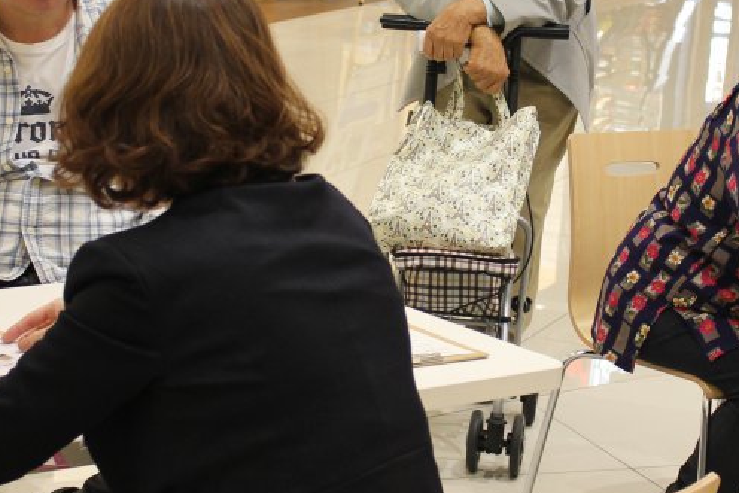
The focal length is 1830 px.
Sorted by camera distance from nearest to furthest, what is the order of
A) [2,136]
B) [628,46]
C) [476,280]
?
[2,136] → [476,280] → [628,46]

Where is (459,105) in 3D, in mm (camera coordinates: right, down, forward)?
(204, -321, 4151)

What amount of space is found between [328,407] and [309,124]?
34 cm

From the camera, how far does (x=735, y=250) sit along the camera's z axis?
11.7 ft

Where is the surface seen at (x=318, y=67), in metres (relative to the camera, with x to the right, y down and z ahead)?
(-0.24, -0.84, 8.59)

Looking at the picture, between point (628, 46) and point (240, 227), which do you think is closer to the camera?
point (240, 227)

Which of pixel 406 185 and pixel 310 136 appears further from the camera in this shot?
pixel 406 185

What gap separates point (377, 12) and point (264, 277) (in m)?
8.46

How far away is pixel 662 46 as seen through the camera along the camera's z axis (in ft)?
32.9

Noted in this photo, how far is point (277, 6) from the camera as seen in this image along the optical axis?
33.7 feet

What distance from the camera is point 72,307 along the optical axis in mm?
1938

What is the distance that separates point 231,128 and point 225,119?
0.5 inches

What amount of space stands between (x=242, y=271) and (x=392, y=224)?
2028 mm

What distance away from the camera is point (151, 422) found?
1.97m

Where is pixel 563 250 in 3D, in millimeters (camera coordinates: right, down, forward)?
(659, 15, 6207)

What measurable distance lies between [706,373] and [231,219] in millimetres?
1744

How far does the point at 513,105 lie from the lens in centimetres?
426

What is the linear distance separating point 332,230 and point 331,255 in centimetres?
4

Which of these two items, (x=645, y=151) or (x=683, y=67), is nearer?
(x=645, y=151)

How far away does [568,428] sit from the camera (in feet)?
15.1

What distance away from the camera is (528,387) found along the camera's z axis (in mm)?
2556

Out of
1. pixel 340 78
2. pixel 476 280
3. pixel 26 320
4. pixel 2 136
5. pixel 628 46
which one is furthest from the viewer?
pixel 628 46

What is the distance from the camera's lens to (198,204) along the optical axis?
1.98m
